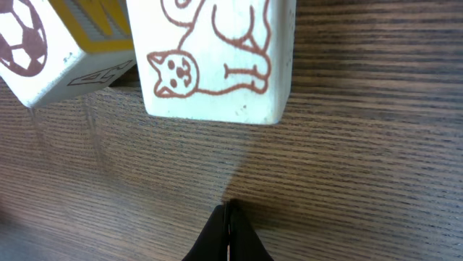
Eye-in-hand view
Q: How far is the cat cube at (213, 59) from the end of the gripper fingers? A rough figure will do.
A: 7 centimetres
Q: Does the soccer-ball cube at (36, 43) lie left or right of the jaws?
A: left
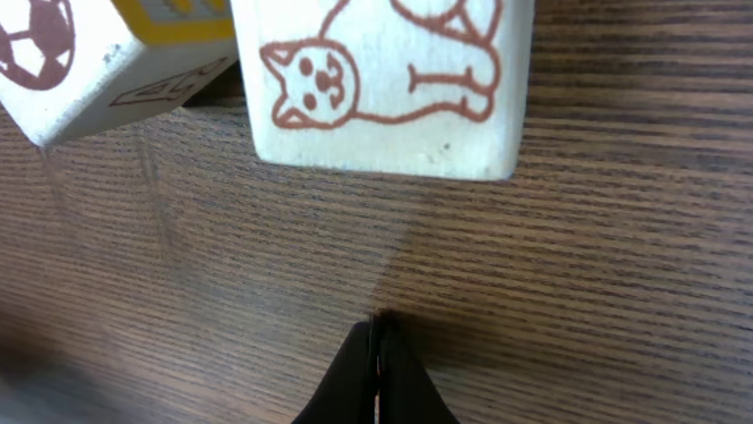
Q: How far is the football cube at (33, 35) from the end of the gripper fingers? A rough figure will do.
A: 8 centimetres
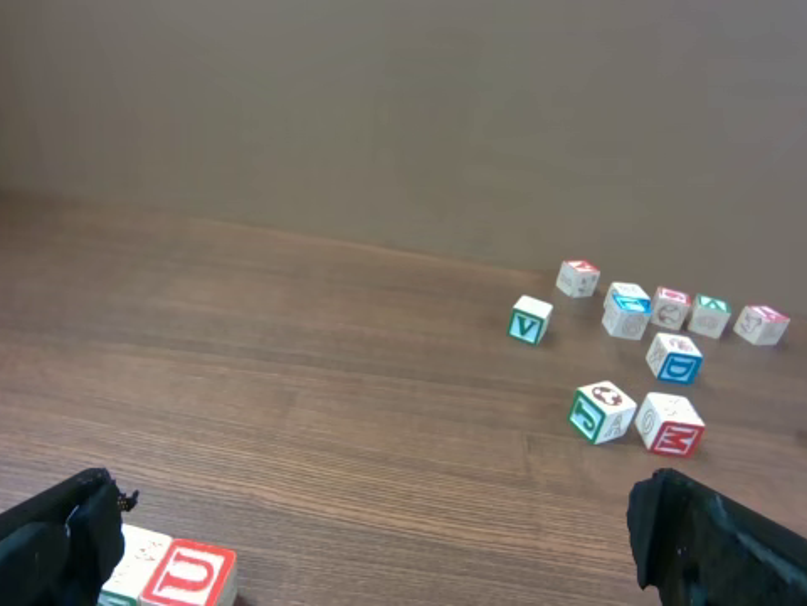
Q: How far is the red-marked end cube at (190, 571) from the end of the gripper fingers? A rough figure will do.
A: 18 centimetres
